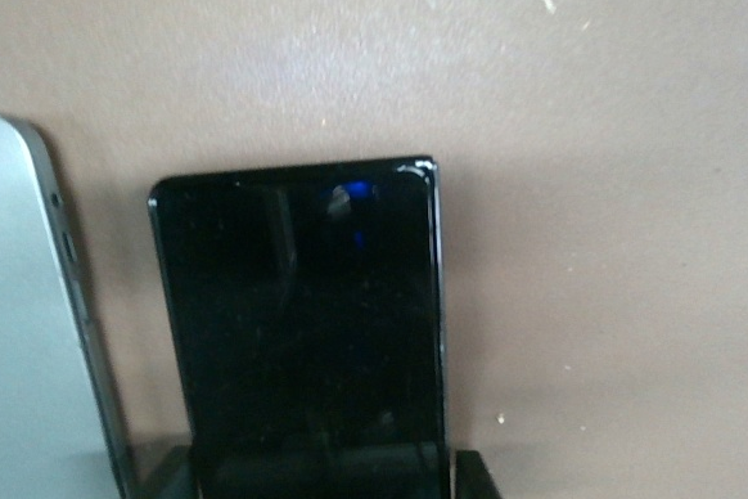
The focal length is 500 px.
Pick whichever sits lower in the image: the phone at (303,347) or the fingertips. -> The fingertips.
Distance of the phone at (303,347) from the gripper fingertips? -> 0.061 m.
